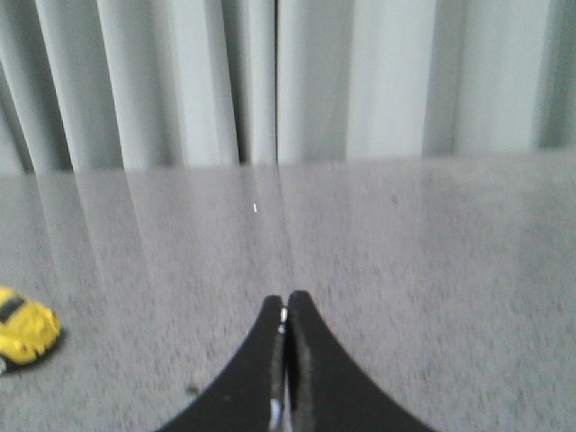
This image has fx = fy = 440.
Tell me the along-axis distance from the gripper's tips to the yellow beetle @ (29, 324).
13.6 cm
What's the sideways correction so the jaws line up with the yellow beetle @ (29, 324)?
Left: 16.1 cm
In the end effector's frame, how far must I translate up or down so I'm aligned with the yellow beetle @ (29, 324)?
Down: 9.5 cm
